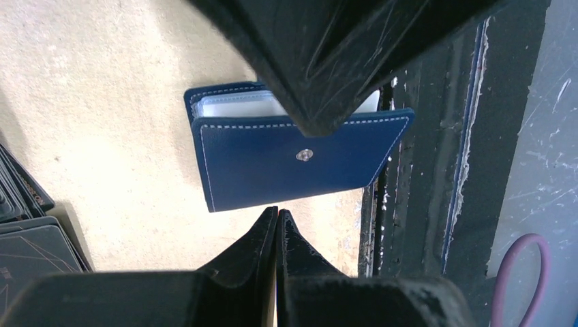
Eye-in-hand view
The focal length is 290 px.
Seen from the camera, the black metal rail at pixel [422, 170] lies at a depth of 218 mm.
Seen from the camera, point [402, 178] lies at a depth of 217 mm.
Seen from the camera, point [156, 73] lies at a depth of 158 mm.
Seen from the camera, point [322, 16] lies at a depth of 63 mm.
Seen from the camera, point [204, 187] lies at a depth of 149 mm.
